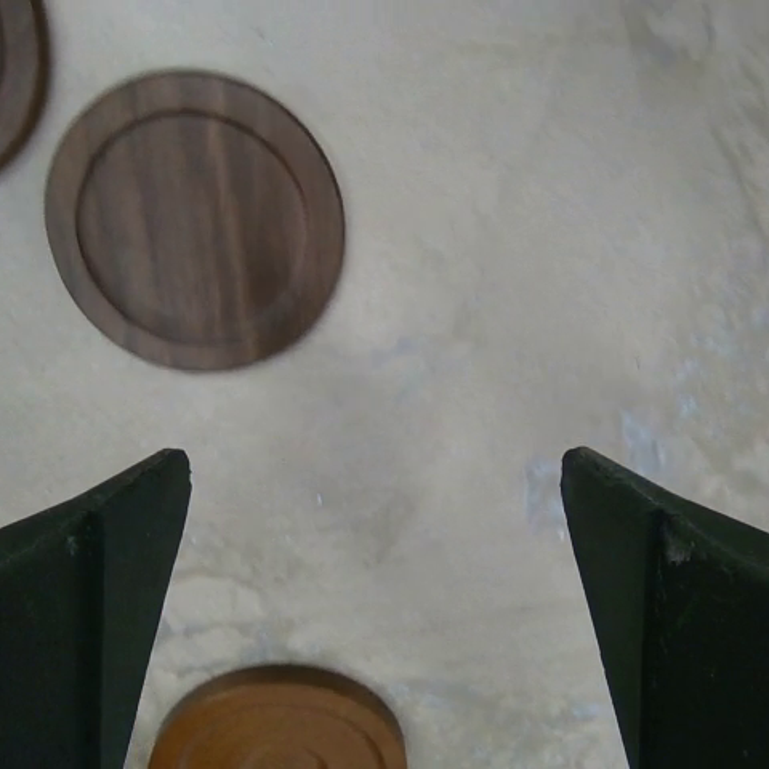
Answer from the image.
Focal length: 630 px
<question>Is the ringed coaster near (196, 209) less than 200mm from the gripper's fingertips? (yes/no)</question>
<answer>yes</answer>
